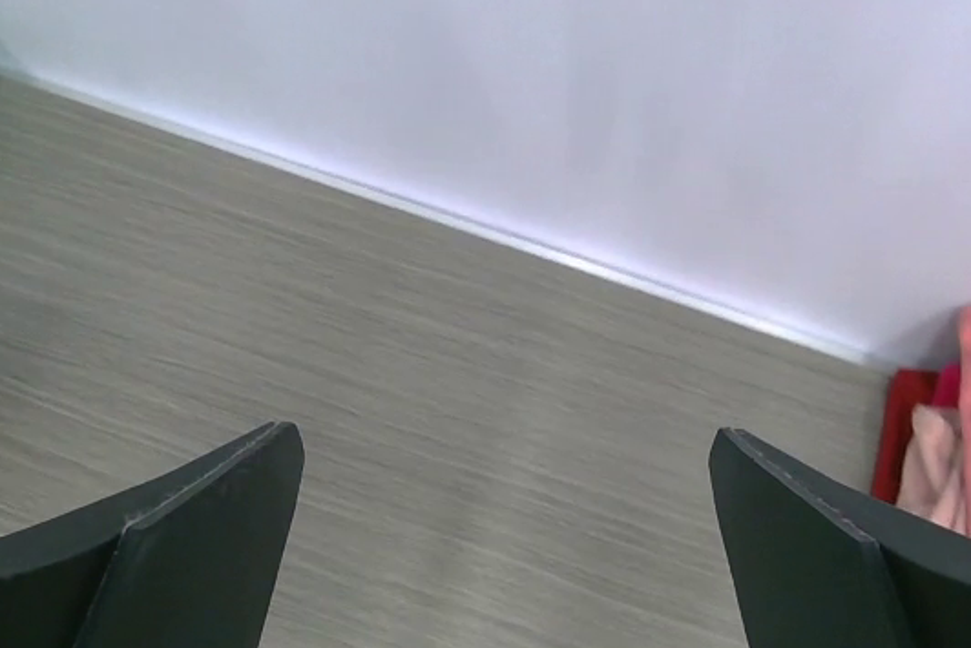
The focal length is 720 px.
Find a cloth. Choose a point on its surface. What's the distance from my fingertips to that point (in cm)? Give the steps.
Where the fingertips would meet: pixel (500, 447), depth ≈ 14.9 cm
Cloth: pixel (931, 493), depth ≈ 38.7 cm
Ahead = object depth - fingertip depth = 38.7 - 14.9 = 23.8 cm
Right of the fingertips ≈ 23.1 cm
Down from the fingertips ≈ 5.5 cm
Total distance = sqrt(ahead^2 + right^2 + down^2) = sqrt(23.8^2 + 23.1^2 + 5.5^2) = 33.6 cm
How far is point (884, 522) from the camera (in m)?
0.094
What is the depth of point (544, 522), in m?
0.423
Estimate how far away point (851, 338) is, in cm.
47.6
